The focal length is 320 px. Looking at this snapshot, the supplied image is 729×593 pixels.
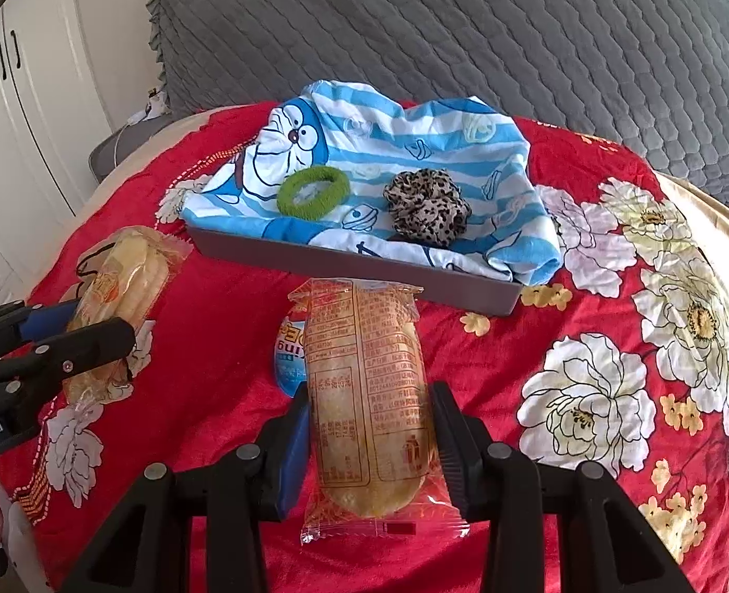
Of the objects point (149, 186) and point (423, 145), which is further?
point (149, 186)

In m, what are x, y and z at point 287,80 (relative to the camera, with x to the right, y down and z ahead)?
(-0.166, -0.460, 0.556)

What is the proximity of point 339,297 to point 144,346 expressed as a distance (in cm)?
23.0

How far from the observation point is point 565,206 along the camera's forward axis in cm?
28.1

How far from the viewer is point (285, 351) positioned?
183 mm

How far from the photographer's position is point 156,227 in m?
0.326

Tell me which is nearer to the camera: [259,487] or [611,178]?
[259,487]

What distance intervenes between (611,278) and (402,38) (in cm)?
53.2

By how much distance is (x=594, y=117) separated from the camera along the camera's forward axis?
421mm

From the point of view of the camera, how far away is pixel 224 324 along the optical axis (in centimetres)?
24.2

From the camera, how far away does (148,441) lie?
181 millimetres

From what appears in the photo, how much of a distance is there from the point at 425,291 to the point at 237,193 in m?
0.233

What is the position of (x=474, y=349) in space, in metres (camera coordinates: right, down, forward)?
(0.073, 0.035, 0.203)

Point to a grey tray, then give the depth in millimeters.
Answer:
(356, 268), 233 millimeters

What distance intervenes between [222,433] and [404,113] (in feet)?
1.223

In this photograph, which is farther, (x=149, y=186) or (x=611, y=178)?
(x=149, y=186)

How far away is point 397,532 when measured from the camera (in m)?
0.080

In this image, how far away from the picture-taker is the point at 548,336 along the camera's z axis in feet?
0.627
